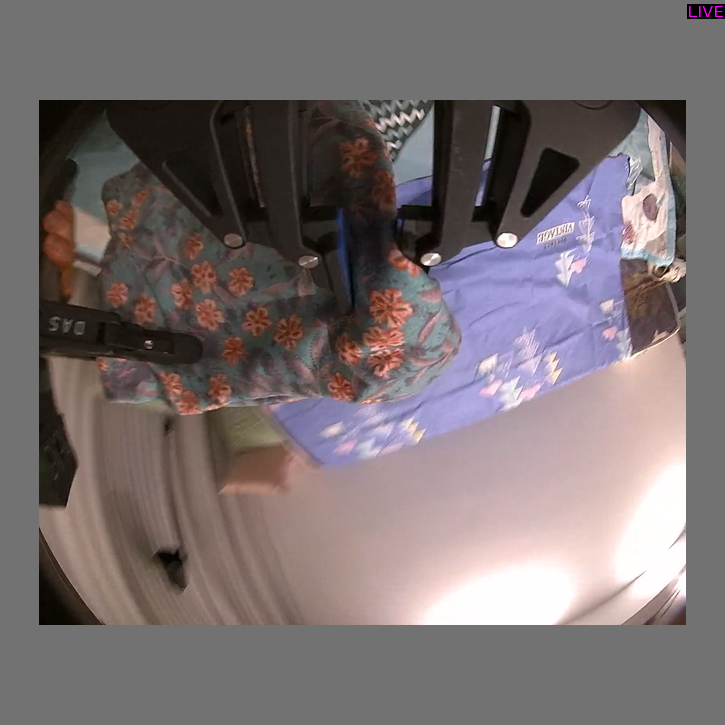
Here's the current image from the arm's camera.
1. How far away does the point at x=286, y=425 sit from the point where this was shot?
Around 90.3 cm.
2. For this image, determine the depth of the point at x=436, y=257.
Close to 7.3 cm.
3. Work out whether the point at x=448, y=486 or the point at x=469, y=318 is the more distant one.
The more distant is the point at x=448, y=486.
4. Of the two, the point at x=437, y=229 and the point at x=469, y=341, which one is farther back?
It's the point at x=469, y=341.
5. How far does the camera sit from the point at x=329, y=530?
The camera is 100.8 cm from the point at x=329, y=530.
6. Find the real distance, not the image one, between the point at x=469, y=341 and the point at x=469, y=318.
8.0 cm or so.
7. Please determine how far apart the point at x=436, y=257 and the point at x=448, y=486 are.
~101.8 cm
